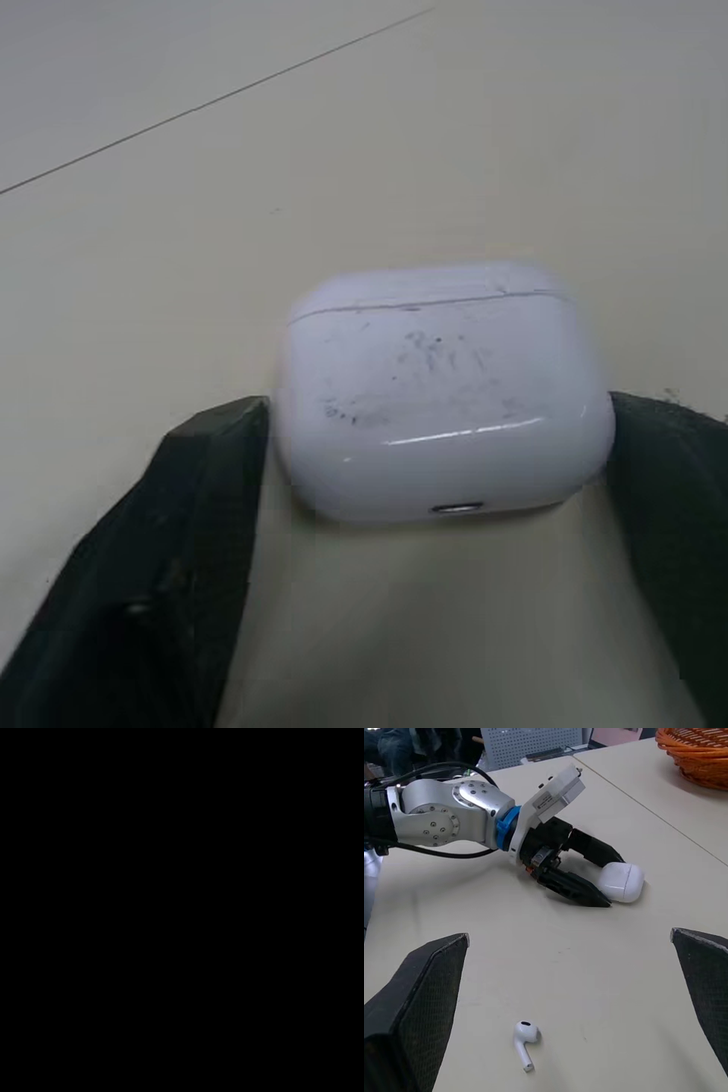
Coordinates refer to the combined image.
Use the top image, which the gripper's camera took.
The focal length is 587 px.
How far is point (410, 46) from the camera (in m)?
0.20
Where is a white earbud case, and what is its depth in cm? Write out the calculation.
Pixel: (443, 395)
Edges: (273, 407), (605, 381)
Size in the image = sqrt((605 - 273)**2 + (407 - 381)**2) = 333 px
True size ~ 5.0 cm
Distance from the camera = focal length * true size / size in the image = 587 * 5.0 / 333 = 8.8 cm
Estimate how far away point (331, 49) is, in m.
0.20
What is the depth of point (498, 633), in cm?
8.5
